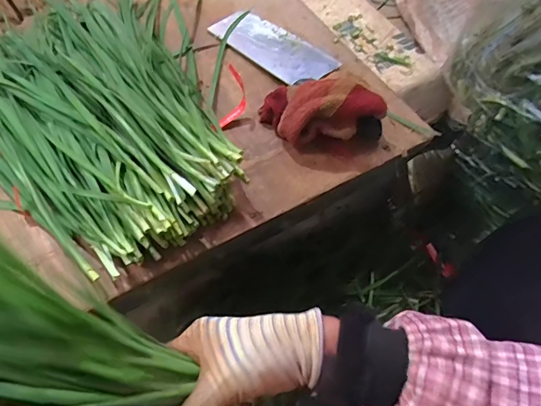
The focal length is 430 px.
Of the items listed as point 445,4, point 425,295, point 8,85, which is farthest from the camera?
point 445,4

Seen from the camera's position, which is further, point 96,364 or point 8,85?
point 8,85

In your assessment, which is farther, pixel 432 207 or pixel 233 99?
pixel 432 207

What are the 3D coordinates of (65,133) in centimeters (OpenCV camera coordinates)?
(-21.2, -7.1, 44.5)

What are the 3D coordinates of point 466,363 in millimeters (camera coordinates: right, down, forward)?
(133, 109, 291)

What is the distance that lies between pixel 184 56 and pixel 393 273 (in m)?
0.46

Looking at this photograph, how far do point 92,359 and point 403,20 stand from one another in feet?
4.20

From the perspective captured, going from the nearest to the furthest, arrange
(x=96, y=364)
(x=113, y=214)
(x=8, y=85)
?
(x=96, y=364) → (x=113, y=214) → (x=8, y=85)

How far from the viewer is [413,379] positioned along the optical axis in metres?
0.29

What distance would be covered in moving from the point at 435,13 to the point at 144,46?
105.4 centimetres

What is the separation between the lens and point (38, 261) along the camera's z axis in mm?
410

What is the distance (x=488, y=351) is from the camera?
0.30m

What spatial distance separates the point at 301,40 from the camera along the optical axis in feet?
1.96

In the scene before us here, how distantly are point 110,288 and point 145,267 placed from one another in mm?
36

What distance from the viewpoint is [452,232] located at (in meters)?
0.77

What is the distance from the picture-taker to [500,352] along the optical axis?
0.988 ft

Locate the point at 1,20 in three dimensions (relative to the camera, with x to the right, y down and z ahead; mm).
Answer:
(-553, -375, 890)

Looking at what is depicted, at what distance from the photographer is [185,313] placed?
2.252 feet

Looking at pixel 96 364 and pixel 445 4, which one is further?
pixel 445 4

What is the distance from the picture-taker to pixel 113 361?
29.7cm

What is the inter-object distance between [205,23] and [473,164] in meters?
0.47

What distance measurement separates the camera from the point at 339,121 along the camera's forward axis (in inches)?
18.05

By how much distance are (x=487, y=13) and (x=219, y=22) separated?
41.7 centimetres
